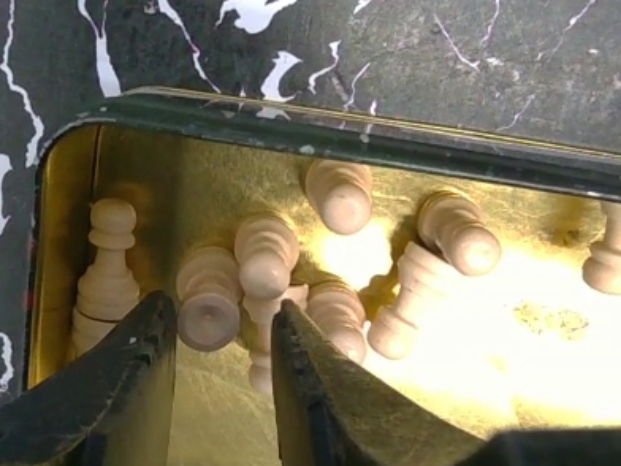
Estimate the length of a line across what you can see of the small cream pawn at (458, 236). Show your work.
True size ≈ 1.2 cm
Edges: (441, 254), (479, 216)
Size in pixels = √((479 - 441)² + (254 - 216)²) = 54 px
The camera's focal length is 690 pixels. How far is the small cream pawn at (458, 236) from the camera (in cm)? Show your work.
Distance from the camera = focal length × true size / size in pixels = 690 × 1.2 / 54 = 15.3 cm
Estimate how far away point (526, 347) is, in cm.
17.6
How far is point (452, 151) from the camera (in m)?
0.121
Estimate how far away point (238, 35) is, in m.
0.164
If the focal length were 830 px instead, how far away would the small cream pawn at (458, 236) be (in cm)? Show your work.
Distance from the camera = focal length × true size / size in pixels = 830 × 1.2 / 54 = 18.4 cm
